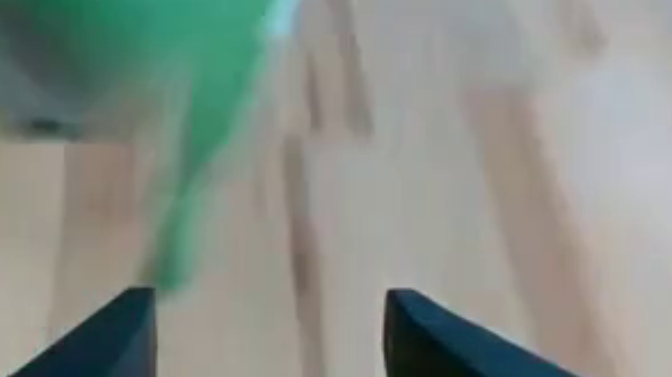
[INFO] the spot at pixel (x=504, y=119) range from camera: 356 millimetres.
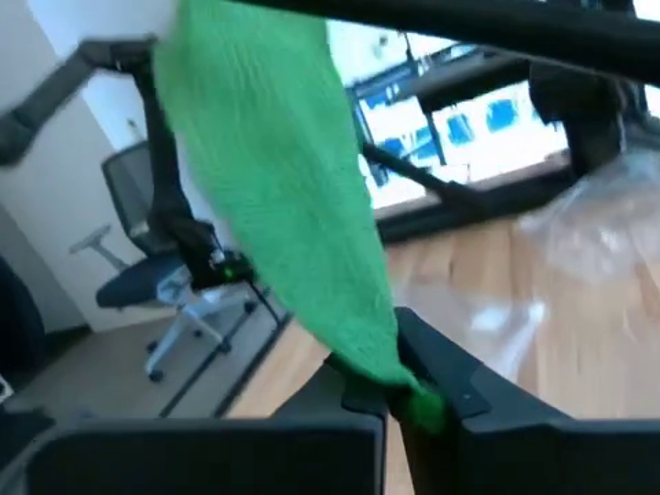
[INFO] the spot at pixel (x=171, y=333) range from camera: 2448 millimetres.
